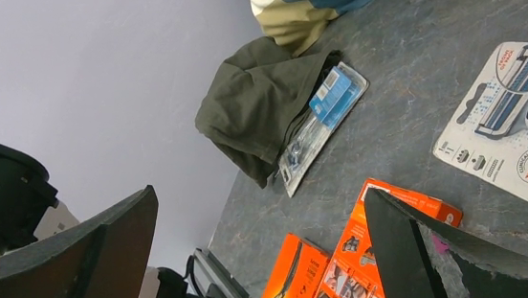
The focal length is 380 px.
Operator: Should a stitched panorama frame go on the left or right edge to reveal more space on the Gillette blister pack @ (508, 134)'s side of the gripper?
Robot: right
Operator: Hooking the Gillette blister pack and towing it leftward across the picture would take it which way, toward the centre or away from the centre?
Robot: toward the centre
